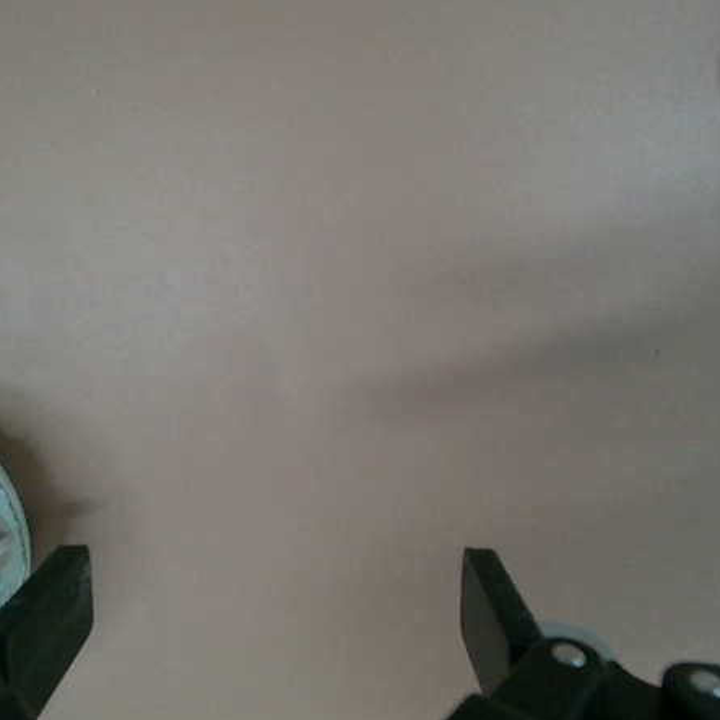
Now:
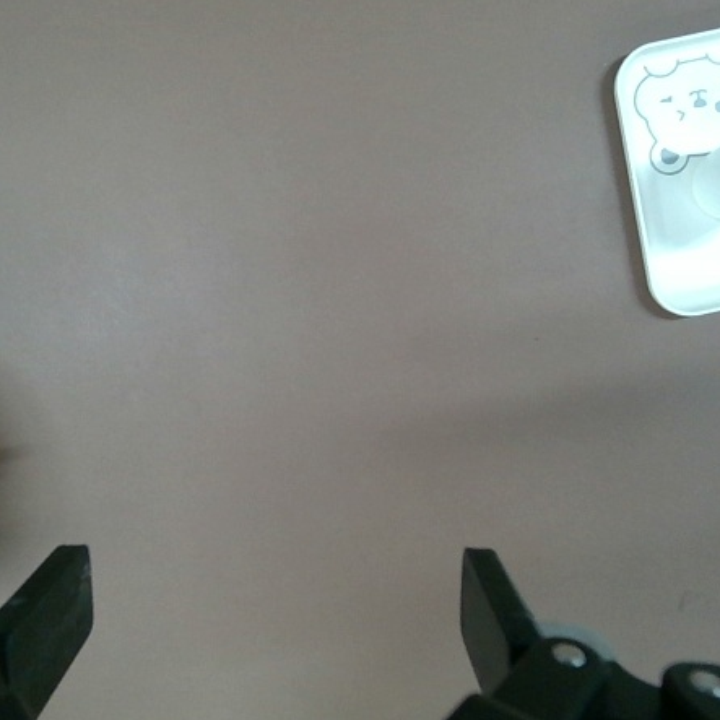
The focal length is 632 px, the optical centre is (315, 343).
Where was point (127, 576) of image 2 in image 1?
[216, 630]
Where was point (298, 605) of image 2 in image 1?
[403, 651]
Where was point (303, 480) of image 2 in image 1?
[403, 518]
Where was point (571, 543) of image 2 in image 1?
[700, 570]
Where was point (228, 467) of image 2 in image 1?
[320, 509]
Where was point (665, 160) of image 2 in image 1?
out of view
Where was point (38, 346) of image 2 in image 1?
[102, 389]
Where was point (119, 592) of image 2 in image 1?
[208, 648]
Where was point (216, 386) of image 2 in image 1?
[303, 421]
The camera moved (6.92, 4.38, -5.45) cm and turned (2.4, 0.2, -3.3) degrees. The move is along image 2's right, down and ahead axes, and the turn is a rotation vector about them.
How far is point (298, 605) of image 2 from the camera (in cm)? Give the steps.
In image 1: (403, 651)
Lens distortion: small
With the camera's turn undone = (403, 651) rotated by (-2.4, -0.2, 3.3) degrees = (384, 689)
Disparity in x = 384 - 298 = 86 px
Pixels from centre = 384 - 315 = 69 px
Depth = (focal length · move right - pixels from centre · move ahead) / disparity = (632 · 6.92 - 69 · (-5.45)) / 86 = (4373.44 - (-376.05)) / 86 = 4749.49 / 86 = 55.2 cm
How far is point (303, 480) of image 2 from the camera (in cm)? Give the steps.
In image 1: (403, 518)
Lens distortion: small
With the camera's turn undone = (403, 518) rotated by (-2.4, -0.2, 3.3) degrees = (391, 552)
Disparity in x = 391 - 303 = 88 px
Pixels from centre = 391 - 315 = 76 px
Depth = (focal length · move right - pixels from centre · move ahead) / disparity = (632 · 6.92 - 76 · (-5.45)) / 88 = (4373.44 - (-414.2)) / 88 = 4787.64 / 88 = 54.4 cm
